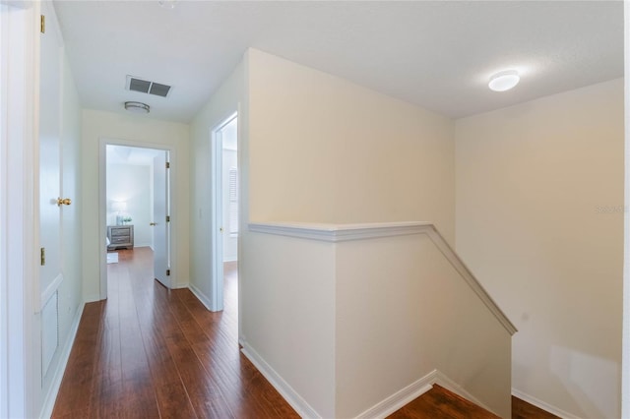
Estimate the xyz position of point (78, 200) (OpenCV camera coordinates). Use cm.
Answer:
(-249, -10, 298)

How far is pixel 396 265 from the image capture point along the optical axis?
5.49 feet

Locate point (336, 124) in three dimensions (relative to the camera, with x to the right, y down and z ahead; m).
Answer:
(0.21, -0.84, 2.80)

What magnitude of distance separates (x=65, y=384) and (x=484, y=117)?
197 inches

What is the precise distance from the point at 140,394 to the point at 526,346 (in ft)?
13.4

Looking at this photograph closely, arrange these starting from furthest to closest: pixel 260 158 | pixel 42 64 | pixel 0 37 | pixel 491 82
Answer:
1. pixel 491 82
2. pixel 260 158
3. pixel 42 64
4. pixel 0 37

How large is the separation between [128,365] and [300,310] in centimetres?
147

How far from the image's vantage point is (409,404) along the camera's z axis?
67.3 inches

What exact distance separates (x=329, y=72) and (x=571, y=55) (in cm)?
204

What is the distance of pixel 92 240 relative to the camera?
3539 millimetres

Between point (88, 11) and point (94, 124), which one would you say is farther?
point (94, 124)

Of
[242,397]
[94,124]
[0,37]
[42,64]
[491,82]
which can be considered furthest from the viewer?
[94,124]

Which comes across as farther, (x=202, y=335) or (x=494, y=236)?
(x=494, y=236)

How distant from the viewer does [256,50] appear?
2.26 metres

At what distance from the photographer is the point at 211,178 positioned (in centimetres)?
321

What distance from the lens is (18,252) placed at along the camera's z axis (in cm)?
118

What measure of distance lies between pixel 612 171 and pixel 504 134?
3.73 feet

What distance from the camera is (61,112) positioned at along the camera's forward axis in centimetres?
201

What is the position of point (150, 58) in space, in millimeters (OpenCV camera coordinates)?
(-1371, -1256, 2359)

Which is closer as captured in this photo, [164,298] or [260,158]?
[260,158]

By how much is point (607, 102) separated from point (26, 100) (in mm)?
4546

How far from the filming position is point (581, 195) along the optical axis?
306 centimetres

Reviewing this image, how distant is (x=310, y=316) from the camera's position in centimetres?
158
